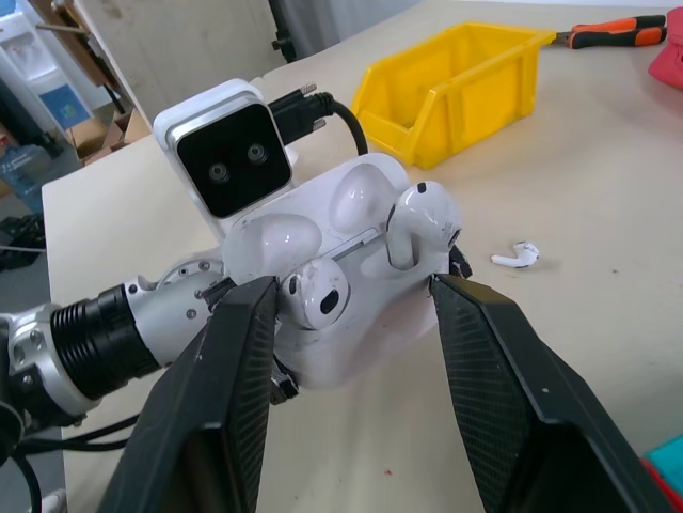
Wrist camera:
- Depth to pixel x=591, y=45, please.
- From the lens, pixel x=591, y=45 is about 0.50 m away.
- which one is more distant pixel x=167, y=30 or pixel x=302, y=191
- Of the pair pixel x=167, y=30 and pixel x=302, y=191, the one farther out is pixel x=167, y=30.
- How far from the camera would you say the open white case near x=363, y=321 is?
- Seen from the camera, the open white case near x=363, y=321 lies at a depth of 0.11 m.
- Quick one: pixel x=27, y=336 nearer the lens than pixel x=192, y=354?
- no
- Tell me the distance from the viewpoint to pixel x=281, y=313.
- The depth of pixel x=281, y=313 is 0.11 m.
- I need to know if pixel x=496, y=376 is closer than 0.035 m to the camera.
- no
